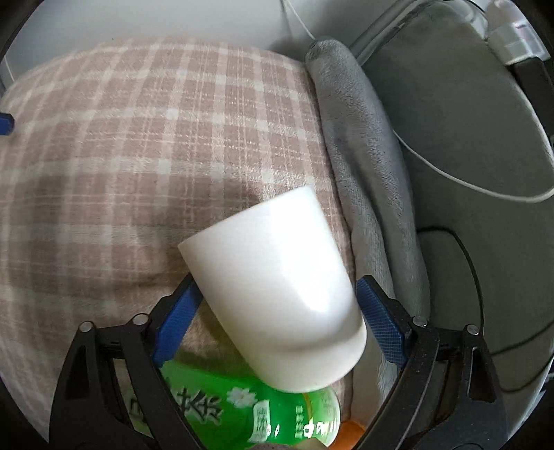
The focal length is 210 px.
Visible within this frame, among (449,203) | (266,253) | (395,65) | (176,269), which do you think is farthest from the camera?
(395,65)

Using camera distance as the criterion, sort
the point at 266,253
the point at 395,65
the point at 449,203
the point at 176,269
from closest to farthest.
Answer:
the point at 266,253, the point at 176,269, the point at 449,203, the point at 395,65

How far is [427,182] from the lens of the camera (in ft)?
0.502

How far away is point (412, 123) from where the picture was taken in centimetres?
16.2

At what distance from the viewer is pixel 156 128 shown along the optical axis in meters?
0.120

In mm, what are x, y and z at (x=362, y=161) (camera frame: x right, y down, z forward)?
(69, -47, 161)

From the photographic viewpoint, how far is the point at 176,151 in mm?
124

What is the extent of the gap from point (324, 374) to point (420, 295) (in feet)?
0.371

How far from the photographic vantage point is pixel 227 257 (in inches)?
2.70

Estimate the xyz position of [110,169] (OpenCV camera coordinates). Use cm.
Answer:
(-10.6, -3.2, 10.2)

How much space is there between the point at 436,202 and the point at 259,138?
0.156 m

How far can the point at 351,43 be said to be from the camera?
8.80 inches

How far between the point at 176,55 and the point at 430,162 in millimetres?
250

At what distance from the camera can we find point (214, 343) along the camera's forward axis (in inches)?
4.35

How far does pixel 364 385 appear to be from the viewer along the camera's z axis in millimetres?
124

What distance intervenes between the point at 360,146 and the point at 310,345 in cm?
15.2

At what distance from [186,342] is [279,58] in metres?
0.272

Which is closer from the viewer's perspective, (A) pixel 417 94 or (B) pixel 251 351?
(B) pixel 251 351

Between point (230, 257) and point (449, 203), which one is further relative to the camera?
point (449, 203)

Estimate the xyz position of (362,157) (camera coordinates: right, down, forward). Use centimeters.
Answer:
(6.9, -5.1, 16.2)

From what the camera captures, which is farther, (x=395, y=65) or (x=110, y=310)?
(x=395, y=65)

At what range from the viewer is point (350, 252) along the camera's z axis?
16.7 centimetres

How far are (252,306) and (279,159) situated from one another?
0.381 feet
